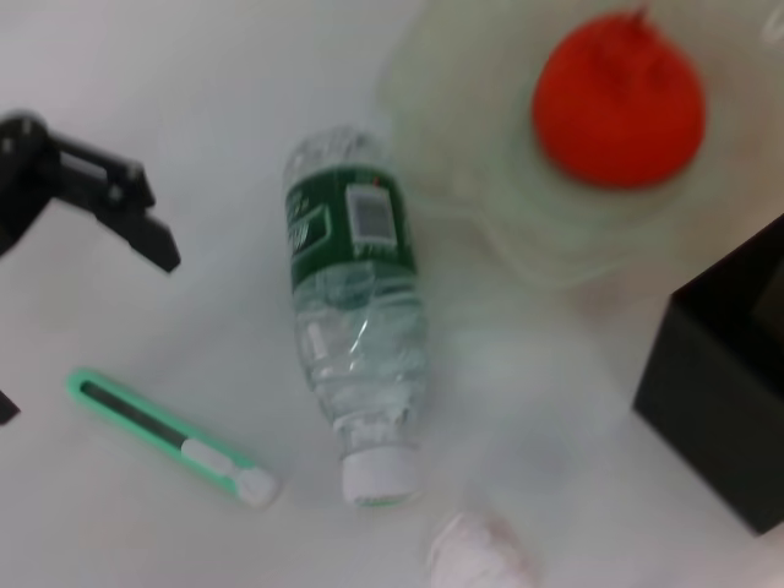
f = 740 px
1. What's the bottle near 358,305's width? Answer in a sentence.
The bottle near 358,305 is roughly 56 millimeters across.
2. distance camera the bottle near 358,305
Answer in a sentence.
The bottle near 358,305 is at a depth of 311 millimeters.
